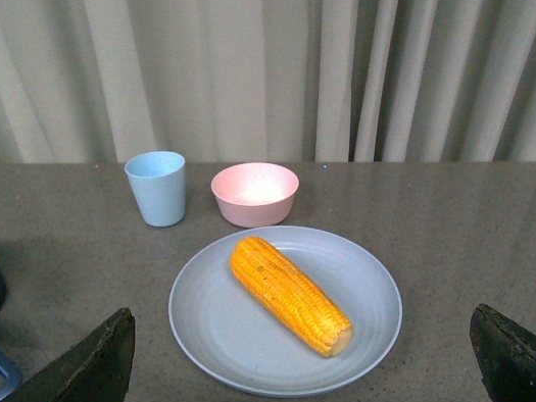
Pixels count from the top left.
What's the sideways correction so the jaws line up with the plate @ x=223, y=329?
left 5.2 cm

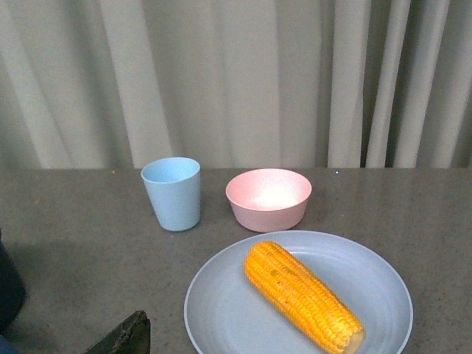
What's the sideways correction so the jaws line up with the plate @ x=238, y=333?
left 4.9 cm

